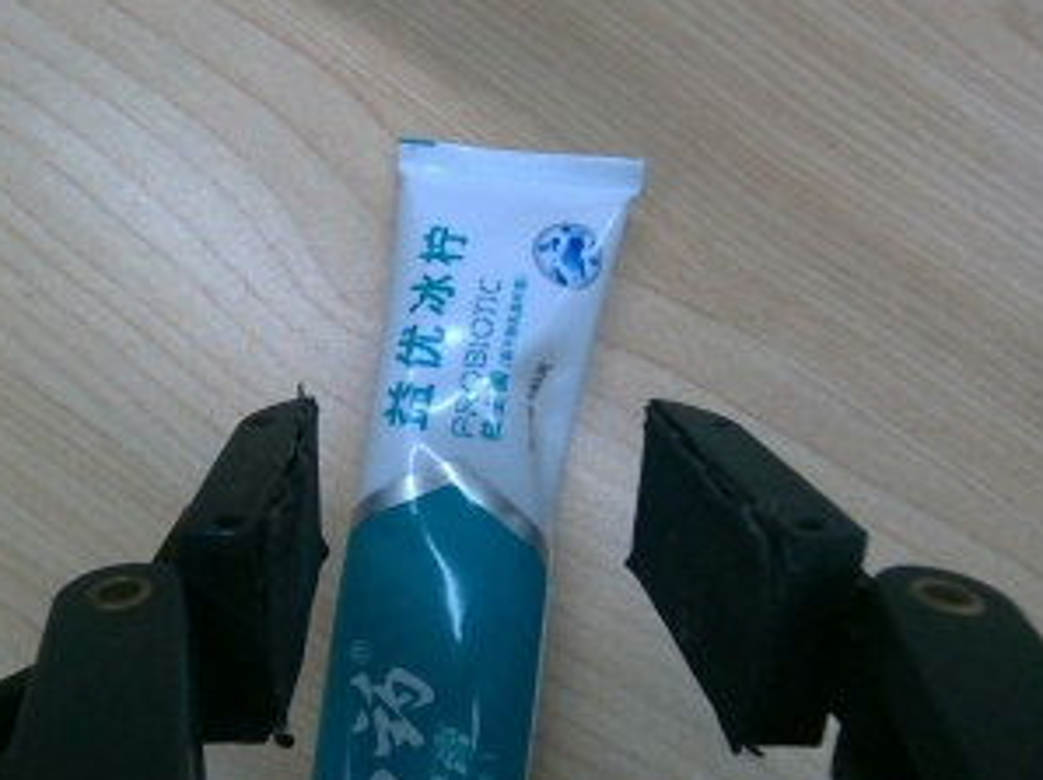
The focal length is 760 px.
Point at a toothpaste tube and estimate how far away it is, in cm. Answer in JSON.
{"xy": [512, 218], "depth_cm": 13.6}
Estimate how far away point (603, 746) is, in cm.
13.5
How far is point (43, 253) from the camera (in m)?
0.149
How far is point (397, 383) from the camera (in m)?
0.127
